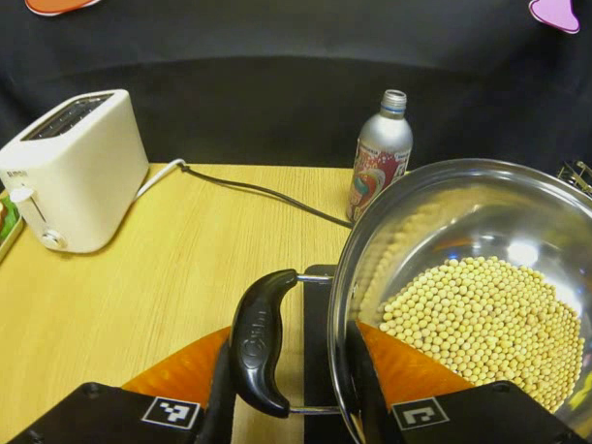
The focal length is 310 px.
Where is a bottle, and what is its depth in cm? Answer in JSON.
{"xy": [383, 144], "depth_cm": 30.1}
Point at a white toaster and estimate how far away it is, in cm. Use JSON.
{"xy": [73, 164], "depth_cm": 25.3}
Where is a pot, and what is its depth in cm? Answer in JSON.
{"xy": [474, 207], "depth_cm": 21.3}
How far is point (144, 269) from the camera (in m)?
0.30
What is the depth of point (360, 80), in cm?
51.7
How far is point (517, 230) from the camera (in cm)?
21.3
